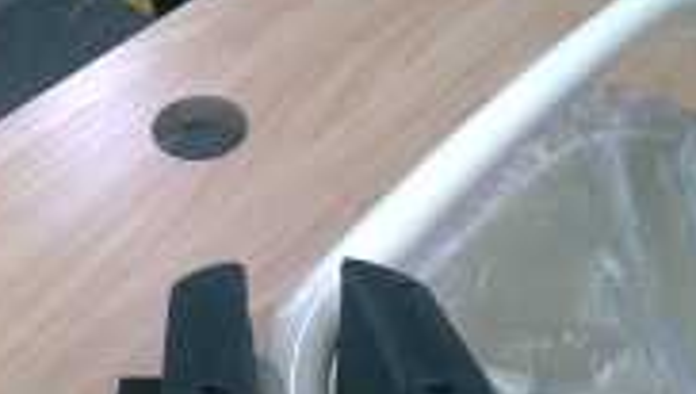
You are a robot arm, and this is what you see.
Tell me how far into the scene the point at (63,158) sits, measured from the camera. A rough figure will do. 40 cm
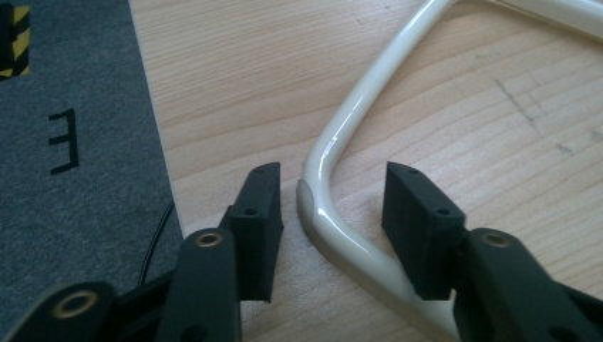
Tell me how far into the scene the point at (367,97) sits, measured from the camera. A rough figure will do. 12 cm
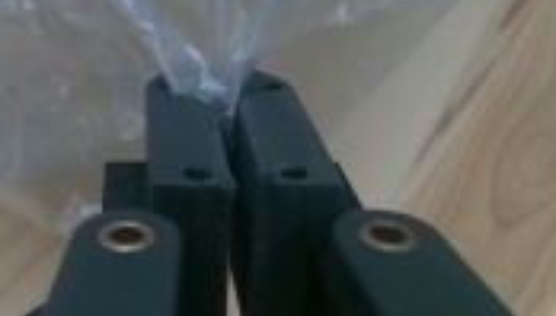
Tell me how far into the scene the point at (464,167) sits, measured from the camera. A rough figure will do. 24 cm
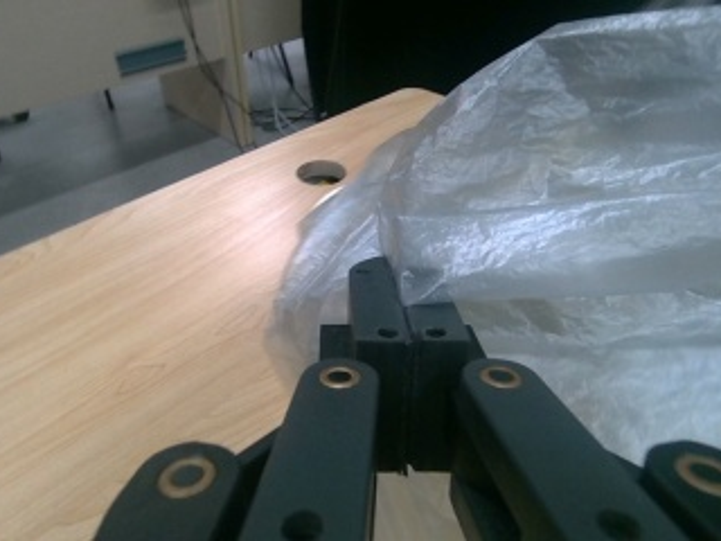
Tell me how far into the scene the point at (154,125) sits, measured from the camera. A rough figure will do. 185 cm
